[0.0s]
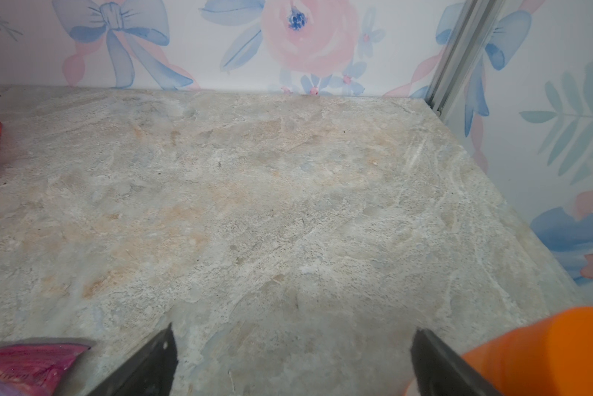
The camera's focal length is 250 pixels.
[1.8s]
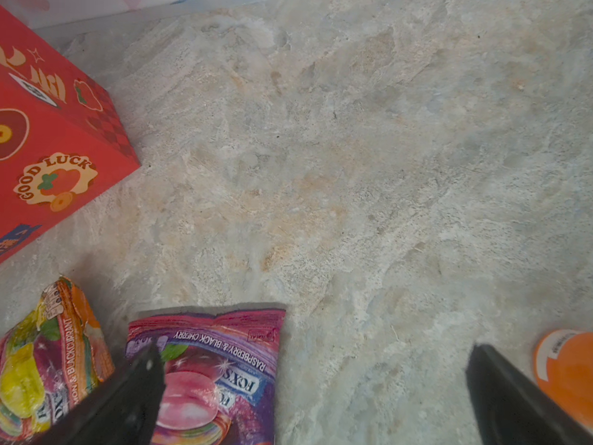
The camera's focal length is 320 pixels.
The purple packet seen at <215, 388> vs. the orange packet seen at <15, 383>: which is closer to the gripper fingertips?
The purple packet.
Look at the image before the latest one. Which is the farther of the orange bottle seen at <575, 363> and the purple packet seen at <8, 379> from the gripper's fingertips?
The purple packet.
